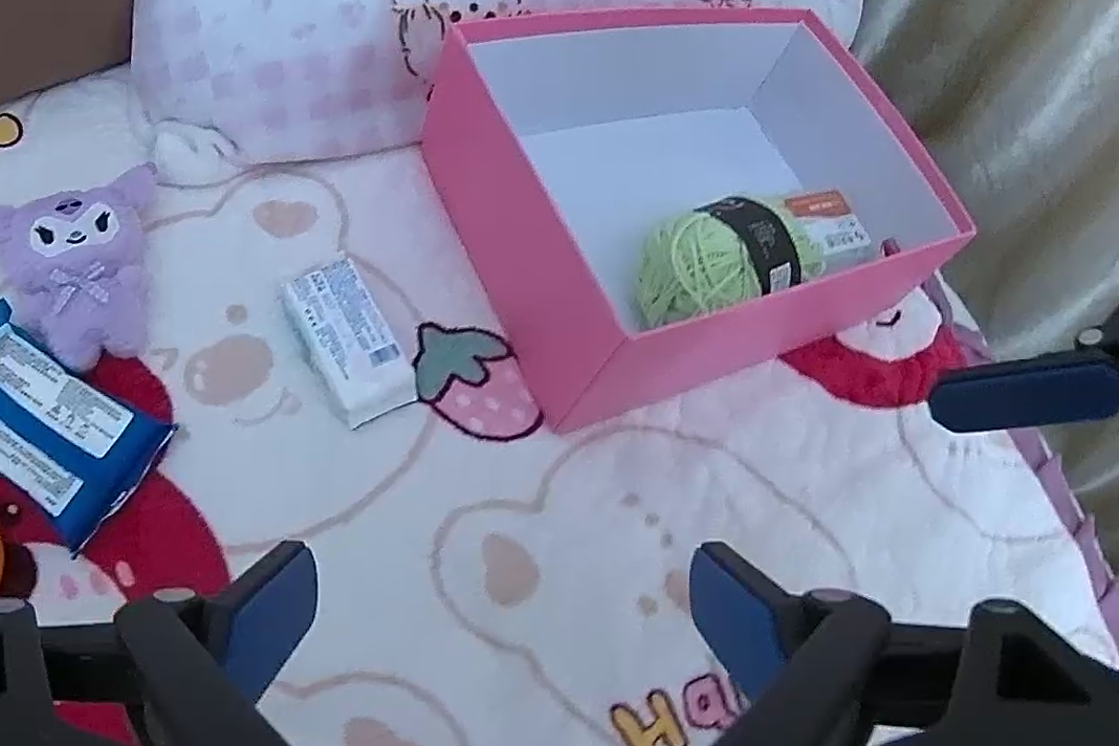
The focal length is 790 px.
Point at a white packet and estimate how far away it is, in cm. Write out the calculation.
Location: (348, 325)
Opposite edges: (311, 267), (387, 413)
Size in the image = sqrt((387 - 311)^2 + (413 - 267)^2) = 165 px
True size: about 8.8 cm
Depth = focal length * true size / size in the image = 790 * 8.8 / 165 = 42.1 cm
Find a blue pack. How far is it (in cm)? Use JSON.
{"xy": [34, 424], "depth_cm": 33.2}
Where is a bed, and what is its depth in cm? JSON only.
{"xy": [552, 482], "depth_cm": 40.4}
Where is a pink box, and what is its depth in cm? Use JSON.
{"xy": [542, 231], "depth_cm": 36.3}
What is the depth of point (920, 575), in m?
0.421
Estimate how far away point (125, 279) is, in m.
0.372
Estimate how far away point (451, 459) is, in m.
0.399
